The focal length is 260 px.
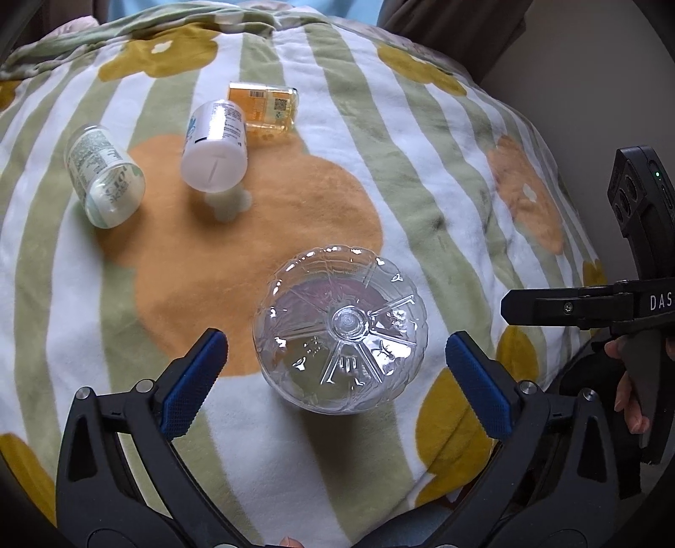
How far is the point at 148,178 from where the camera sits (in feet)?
0.641

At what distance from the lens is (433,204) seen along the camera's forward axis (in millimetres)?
293

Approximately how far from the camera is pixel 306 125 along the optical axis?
0.291 metres

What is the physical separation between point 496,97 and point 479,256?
104.3 centimetres

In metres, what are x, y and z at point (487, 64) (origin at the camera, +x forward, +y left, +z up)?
(0.792, -0.689, 0.895)

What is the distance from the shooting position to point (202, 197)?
20.9cm

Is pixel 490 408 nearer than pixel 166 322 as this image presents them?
Yes

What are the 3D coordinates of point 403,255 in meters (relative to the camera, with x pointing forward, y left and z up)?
(0.241, -0.062, 0.003)

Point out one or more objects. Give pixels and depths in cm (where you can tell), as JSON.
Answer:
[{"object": "amber bottle", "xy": [263, 107], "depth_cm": 23.0}, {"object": "cup", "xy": [341, 333]}, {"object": "striped blanket", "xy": [422, 168], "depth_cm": 32.5}, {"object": "white bottle", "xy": [214, 146], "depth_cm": 17.4}, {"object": "green label", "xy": [103, 177]}]

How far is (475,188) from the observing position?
342 millimetres

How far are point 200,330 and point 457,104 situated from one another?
1.864 feet

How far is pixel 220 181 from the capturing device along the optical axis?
8.08 inches

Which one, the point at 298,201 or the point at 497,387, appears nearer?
the point at 497,387

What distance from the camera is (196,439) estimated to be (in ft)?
0.413

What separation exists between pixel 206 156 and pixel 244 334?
142 mm

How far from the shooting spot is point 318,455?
5.89 inches

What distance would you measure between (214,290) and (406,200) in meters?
0.217

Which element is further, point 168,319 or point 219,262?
point 219,262
